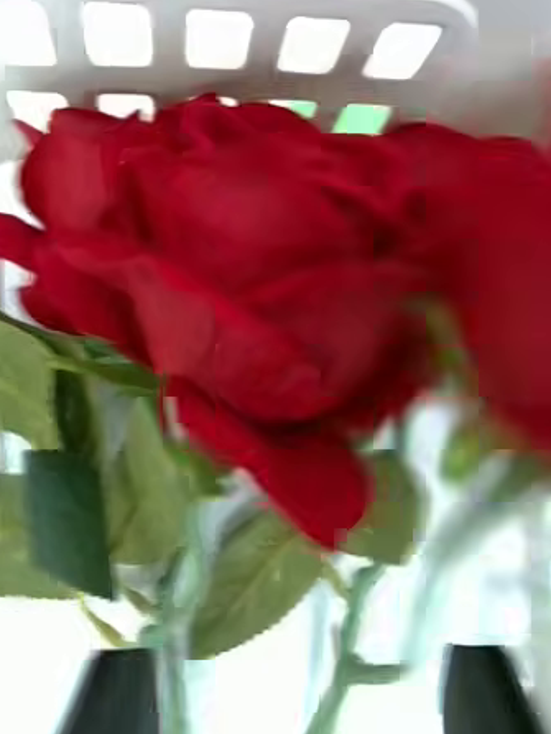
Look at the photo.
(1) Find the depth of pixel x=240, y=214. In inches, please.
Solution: That's 5.3 inches.
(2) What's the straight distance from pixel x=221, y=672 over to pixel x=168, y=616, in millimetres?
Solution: roughly 32 millimetres
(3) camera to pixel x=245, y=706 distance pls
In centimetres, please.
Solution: Approximately 22.0 centimetres.
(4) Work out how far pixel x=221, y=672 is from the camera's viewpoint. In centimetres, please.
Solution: Somewhere near 21.8 centimetres.
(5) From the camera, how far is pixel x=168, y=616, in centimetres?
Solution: That's 20.4 centimetres.
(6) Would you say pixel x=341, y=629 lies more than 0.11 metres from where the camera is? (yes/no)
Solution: yes
